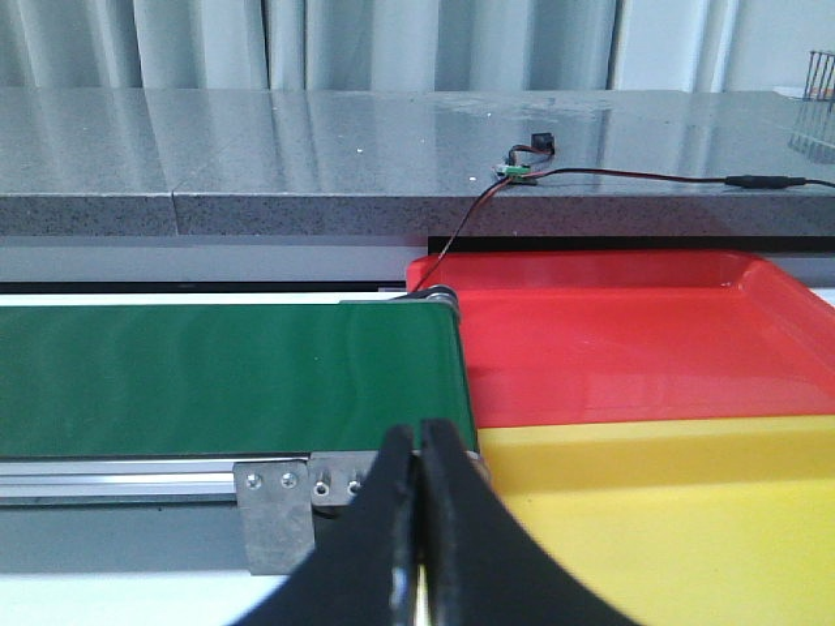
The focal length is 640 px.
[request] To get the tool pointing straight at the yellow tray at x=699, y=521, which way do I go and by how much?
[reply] right by 0.147 metres / down by 0.159 metres
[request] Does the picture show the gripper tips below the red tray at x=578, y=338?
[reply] yes
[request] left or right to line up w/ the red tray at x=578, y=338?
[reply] right
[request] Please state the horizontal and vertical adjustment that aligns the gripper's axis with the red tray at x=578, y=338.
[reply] right by 0.127 metres / down by 0.142 metres
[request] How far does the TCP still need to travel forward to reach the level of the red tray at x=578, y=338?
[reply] 0.378 metres
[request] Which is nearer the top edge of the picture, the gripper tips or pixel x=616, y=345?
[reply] pixel x=616, y=345
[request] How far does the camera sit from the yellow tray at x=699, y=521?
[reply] 0.342 metres
